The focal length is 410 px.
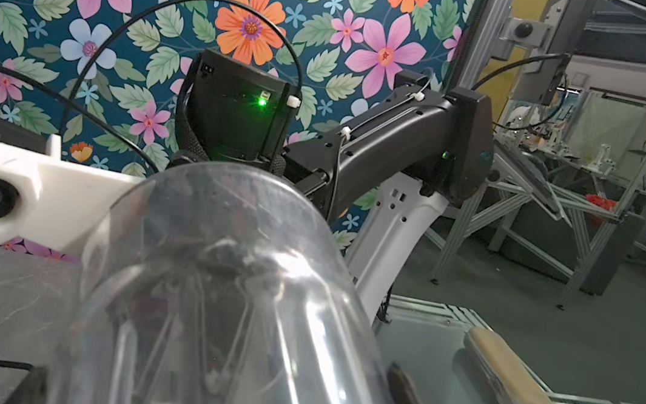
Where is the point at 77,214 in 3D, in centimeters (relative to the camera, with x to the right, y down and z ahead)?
(-11.4, 0.6, 17.0)

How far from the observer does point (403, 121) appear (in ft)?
1.23

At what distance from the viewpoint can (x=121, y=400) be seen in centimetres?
6.8

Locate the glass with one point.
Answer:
(232, 356)

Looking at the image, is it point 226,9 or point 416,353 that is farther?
point 416,353

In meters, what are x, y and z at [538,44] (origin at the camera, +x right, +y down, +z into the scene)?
(0.345, -0.252, 0.765)

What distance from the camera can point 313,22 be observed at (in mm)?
684

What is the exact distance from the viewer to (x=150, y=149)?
67.2 cm

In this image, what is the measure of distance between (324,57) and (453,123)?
0.35 m

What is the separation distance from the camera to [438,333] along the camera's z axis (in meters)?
0.94

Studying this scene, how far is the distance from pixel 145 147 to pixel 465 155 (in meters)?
0.50

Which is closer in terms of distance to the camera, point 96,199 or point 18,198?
point 18,198

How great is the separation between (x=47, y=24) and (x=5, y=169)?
0.55m

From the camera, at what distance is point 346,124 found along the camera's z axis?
1.211 ft

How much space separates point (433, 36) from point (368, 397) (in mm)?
777

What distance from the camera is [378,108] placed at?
383 mm

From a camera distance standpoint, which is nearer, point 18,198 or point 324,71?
point 18,198

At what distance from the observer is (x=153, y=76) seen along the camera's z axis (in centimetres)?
62.5
